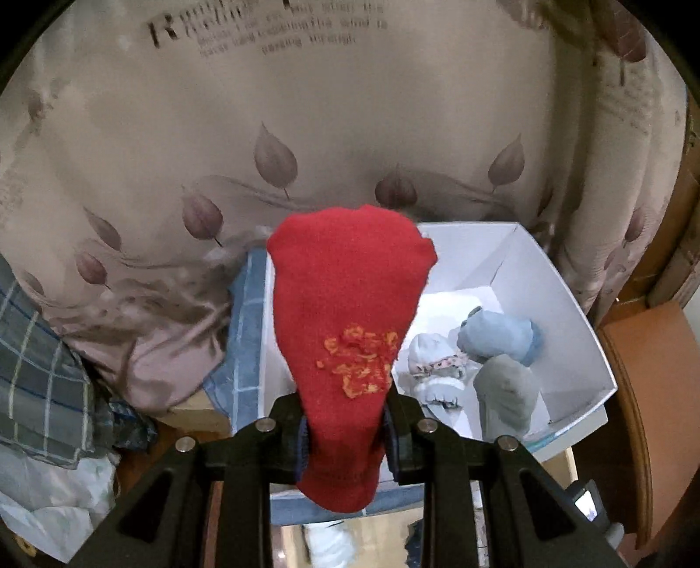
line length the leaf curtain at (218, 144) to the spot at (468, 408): 397 mm
